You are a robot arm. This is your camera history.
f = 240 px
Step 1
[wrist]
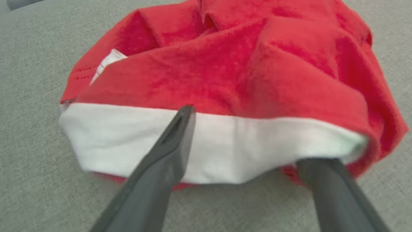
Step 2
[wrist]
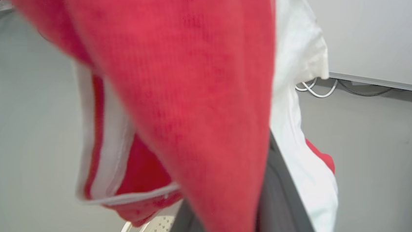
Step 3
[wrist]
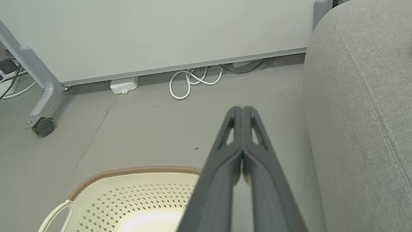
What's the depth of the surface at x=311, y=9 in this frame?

63.5 centimetres

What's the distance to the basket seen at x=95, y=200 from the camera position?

51.5 centimetres

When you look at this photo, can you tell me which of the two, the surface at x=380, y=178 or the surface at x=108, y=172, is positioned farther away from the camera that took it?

the surface at x=108, y=172

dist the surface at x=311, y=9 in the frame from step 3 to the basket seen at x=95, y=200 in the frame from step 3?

71.5 centimetres

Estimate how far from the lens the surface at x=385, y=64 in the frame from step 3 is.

23.9 centimetres

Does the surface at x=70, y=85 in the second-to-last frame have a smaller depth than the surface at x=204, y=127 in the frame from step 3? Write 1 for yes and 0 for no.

0

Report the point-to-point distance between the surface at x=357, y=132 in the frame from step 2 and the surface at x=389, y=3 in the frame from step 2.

31.9 centimetres

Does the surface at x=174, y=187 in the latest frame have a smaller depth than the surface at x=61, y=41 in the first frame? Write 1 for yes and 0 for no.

0

